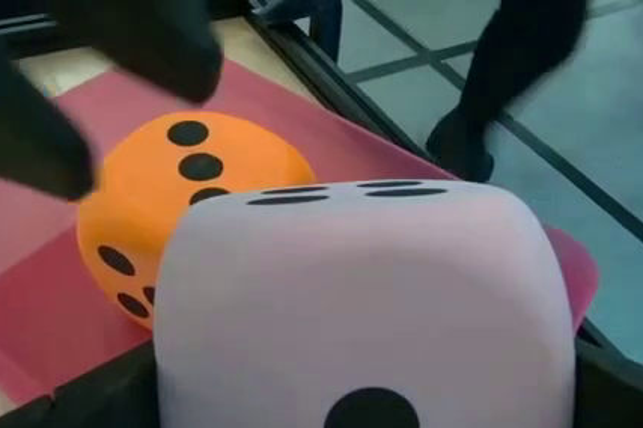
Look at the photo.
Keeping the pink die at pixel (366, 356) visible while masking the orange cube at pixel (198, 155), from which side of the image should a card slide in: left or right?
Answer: left
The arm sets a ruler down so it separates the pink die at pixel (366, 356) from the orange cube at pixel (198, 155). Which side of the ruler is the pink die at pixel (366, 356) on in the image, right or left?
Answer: right
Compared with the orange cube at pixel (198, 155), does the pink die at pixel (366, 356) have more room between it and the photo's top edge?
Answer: yes
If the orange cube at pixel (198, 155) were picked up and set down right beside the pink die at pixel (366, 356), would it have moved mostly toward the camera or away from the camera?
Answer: toward the camera
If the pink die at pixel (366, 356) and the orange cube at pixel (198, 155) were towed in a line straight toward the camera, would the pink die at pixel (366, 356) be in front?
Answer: yes
